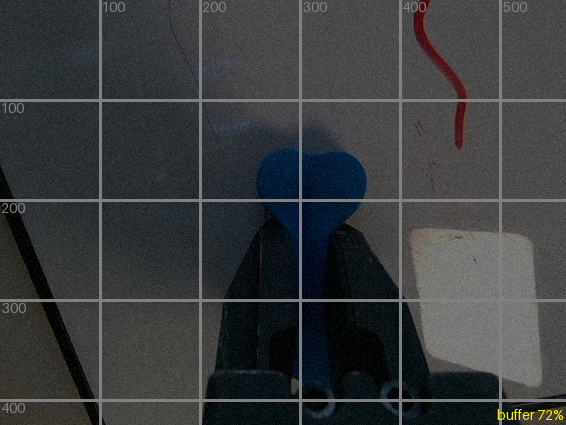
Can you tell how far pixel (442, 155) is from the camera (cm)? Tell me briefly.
About 13.0 centimeters.

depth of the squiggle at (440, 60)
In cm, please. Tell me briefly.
It's about 12.1 centimeters away.

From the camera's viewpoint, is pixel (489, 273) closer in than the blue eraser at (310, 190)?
No.

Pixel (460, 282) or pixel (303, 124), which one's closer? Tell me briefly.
I'd say pixel (303, 124).

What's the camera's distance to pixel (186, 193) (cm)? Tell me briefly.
That's 12.4 centimeters.

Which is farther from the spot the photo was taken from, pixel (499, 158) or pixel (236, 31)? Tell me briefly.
I'd go with pixel (499, 158).

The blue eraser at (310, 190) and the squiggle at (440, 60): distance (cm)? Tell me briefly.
My estimate is 6.0 centimeters.

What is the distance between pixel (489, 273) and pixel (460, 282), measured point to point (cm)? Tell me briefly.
1.1 centimeters

